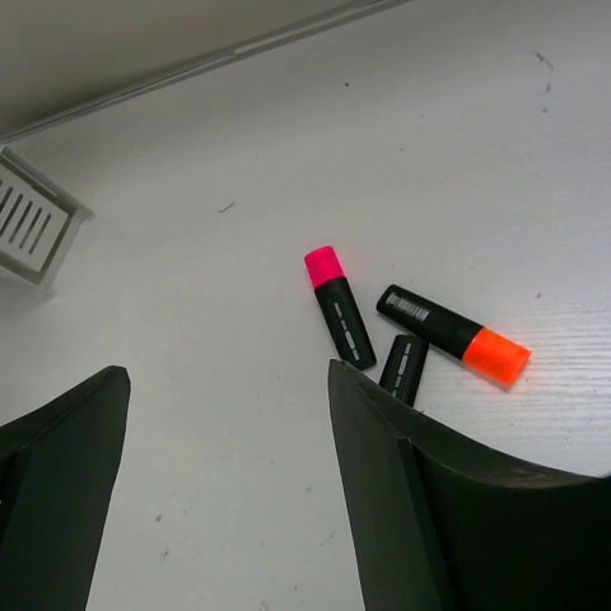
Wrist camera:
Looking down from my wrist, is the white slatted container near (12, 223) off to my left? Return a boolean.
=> true
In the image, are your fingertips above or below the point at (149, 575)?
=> above
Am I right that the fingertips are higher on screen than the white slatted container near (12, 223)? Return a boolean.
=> false
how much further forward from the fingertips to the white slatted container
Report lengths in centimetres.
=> approximately 32.0cm
